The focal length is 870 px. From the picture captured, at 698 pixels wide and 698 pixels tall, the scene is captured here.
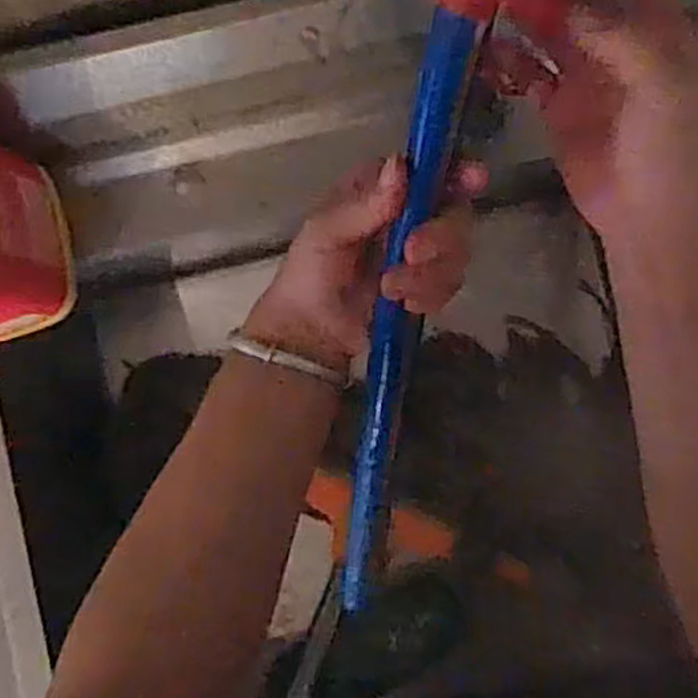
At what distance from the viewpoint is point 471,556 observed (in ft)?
3.021

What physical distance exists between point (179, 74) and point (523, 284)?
0.443 metres

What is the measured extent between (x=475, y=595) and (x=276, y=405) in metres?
0.561

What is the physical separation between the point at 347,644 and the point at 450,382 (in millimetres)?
289

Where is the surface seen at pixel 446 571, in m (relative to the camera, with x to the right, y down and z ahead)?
(0.103, 0.231, 0.925)

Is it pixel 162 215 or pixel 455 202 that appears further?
pixel 162 215

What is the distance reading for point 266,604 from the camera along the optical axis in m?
0.426

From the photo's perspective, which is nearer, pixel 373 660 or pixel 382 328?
pixel 382 328

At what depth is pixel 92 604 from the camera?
38.8 centimetres

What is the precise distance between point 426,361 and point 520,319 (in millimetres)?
109

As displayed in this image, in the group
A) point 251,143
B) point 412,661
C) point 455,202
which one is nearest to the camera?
point 455,202

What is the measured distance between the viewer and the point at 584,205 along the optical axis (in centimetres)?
38.6

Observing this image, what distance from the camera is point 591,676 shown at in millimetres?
871

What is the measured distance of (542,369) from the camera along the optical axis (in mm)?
907

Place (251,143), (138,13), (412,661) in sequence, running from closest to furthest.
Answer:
1. (138,13)
2. (251,143)
3. (412,661)

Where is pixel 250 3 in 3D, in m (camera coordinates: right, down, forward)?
(-0.065, -0.229, 0.570)

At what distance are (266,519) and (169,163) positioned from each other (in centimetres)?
36.6

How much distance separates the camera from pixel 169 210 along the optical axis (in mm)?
713

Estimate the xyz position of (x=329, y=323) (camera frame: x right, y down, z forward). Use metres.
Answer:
(-0.009, -0.013, 0.421)

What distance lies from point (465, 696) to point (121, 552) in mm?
606

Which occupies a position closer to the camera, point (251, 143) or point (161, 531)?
point (161, 531)

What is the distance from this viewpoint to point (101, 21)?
565 millimetres

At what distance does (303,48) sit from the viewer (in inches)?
23.12
